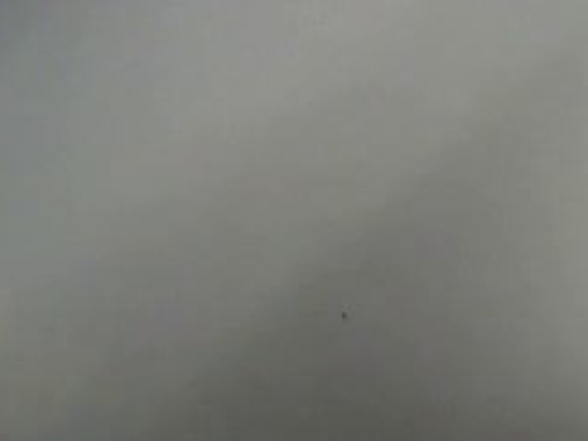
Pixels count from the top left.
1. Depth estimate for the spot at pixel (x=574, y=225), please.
15.9 centimetres
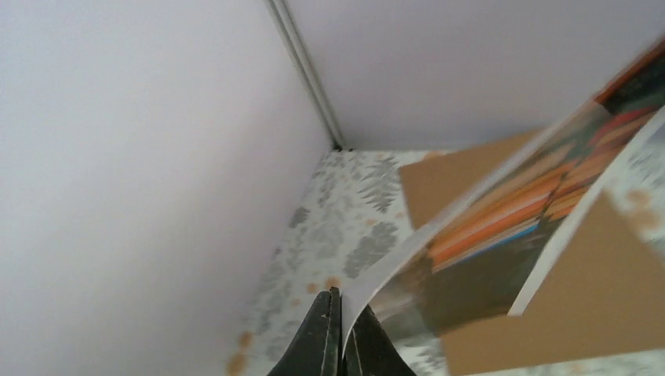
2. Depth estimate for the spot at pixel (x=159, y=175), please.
45.7 centimetres
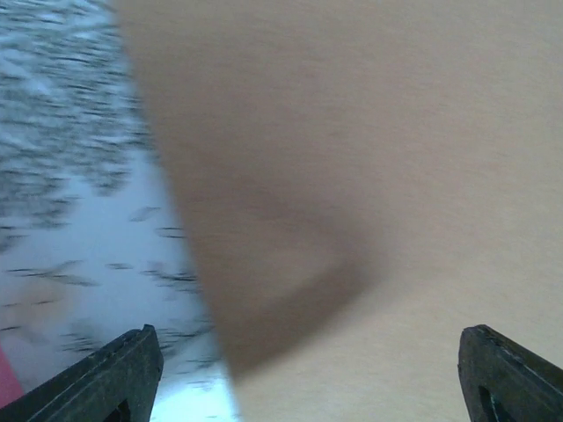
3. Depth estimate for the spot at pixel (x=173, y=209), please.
10.1 centimetres
